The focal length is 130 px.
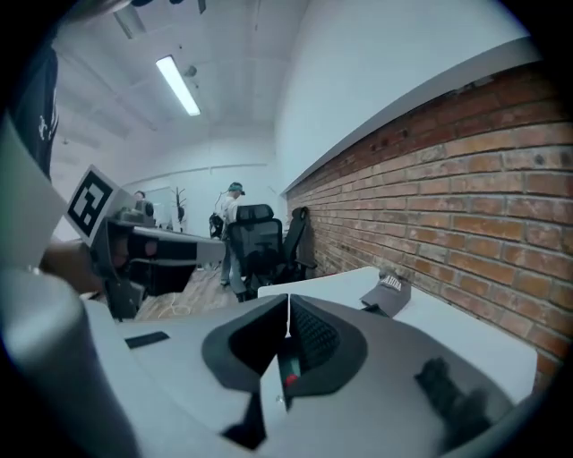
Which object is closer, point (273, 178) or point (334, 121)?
point (334, 121)

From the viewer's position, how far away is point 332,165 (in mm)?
1010

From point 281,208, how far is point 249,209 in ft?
6.10

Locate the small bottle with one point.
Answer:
(290,378)

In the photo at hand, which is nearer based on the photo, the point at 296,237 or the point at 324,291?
the point at 324,291

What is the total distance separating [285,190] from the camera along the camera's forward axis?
2419 millimetres

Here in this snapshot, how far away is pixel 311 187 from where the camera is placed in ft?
5.02

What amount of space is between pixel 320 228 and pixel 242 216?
0.79m

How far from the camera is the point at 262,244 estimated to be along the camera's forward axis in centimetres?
126.7

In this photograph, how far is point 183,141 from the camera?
246.2cm

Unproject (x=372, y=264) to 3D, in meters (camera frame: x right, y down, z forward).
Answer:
(0.473, 0.200, 0.695)

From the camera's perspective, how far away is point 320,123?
0.79 meters

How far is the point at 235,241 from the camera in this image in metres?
1.15

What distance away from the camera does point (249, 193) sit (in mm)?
2962

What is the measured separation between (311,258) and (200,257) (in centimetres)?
169.6

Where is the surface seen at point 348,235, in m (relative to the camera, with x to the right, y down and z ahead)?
(0.418, 0.044, 0.908)

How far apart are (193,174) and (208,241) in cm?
354.6

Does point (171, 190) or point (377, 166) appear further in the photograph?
point (171, 190)
